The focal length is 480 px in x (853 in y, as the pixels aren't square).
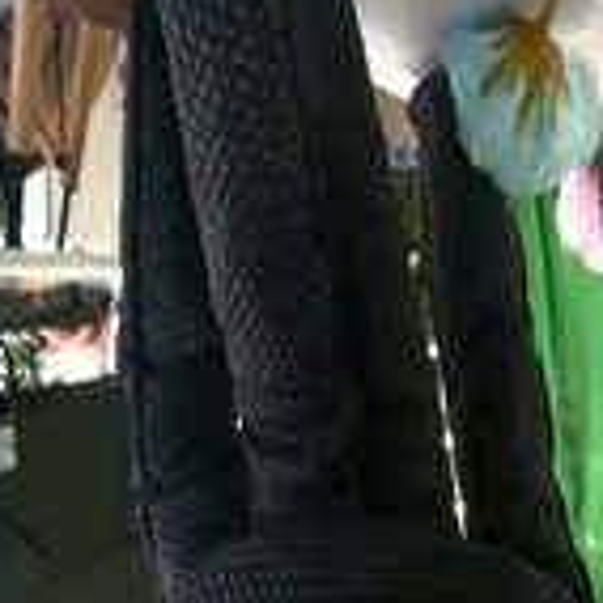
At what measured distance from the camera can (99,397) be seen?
0.839 m

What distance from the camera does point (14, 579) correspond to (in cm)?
73.0

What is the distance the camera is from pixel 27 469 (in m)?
0.755

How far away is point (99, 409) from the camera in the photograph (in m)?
0.837

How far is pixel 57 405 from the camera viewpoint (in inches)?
31.08

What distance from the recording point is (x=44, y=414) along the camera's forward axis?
0.777 metres

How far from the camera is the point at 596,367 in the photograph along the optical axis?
1.077 m

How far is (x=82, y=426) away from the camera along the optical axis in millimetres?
814
